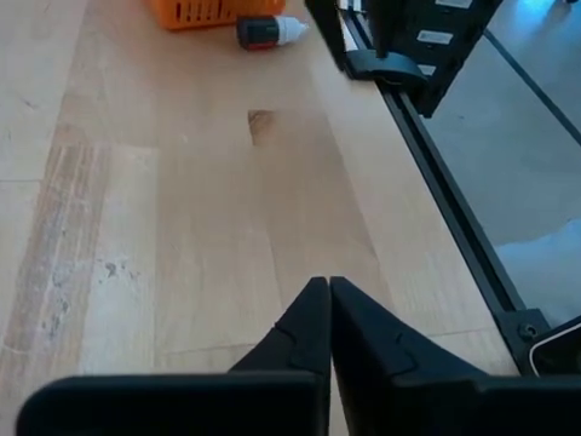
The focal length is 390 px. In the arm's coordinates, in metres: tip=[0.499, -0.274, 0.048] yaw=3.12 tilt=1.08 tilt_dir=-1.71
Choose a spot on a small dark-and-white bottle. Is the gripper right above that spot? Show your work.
Small dark-and-white bottle: pixel (266, 32)
Going straight down, the gripper lands at: (290, 353)
Gap right in the picture ≈ -0.021 m
Gap up in the picture ≈ 0.203 m
Picture right, in the arm's axes = (cos(yaw), sin(yaw)) = (cos(3.12), sin(3.12)) = (-1.000, 0.022)
Picture up, in the arm's axes = (-sin(yaw), cos(yaw)) = (-0.022, -1.000)
Move = gap right × picture right + gap up × picture up = -0.021 × (-1.000, 0.022) + 0.203 × (-0.022, -1.000) = (0.017, -0.203) m
Goal = tip + move = (0.499, -0.274) + (0.017, -0.203) = (0.516, -0.477) m
Distance to move = √(0.017² + (-0.203)²) = 0.204 m
Lined up (within 0.02 m)? 0.204 ≥ 0.02, so no
